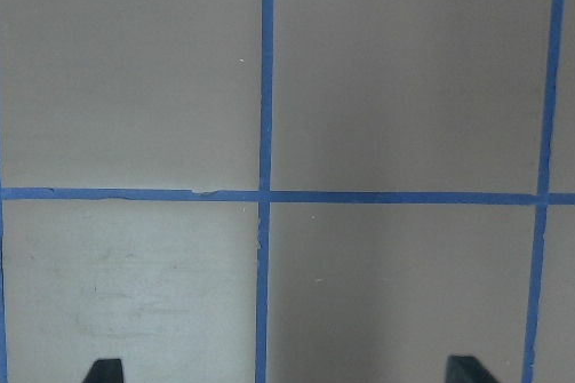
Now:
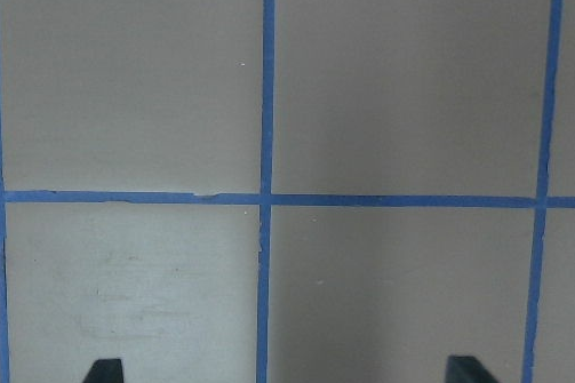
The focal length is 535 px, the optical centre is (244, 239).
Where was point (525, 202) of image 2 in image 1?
[526, 199]
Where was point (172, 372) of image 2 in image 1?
[170, 370]
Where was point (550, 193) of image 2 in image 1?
[551, 190]
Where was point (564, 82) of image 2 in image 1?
[565, 78]
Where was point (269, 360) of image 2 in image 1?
[268, 358]
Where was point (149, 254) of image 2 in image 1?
[147, 251]
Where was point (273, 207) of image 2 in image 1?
[272, 204]
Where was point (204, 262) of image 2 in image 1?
[202, 259]
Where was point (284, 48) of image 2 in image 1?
[282, 44]
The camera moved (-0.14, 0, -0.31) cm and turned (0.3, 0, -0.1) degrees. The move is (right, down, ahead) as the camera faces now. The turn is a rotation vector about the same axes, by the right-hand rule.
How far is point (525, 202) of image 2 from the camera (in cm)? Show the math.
Same point in image 1: (526, 199)
Lens distortion: small
Without the rotation = (526, 199) rotated by (-0.3, 0, 0.1) degrees = (526, 202)
Parallax in x = 526 - 525 = 1 px, too small to triangulate
Depth by eye: about 46.4 cm
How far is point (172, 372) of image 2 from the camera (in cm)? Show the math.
Same point in image 1: (170, 370)
Lens distortion: small
Without the rotation = (170, 370) rotated by (-0.3, 0, 0.1) degrees = (170, 373)
Parallax in x = 170 - 172 = -2 px, too small to triangulate
Depth by eye: about 49.4 cm
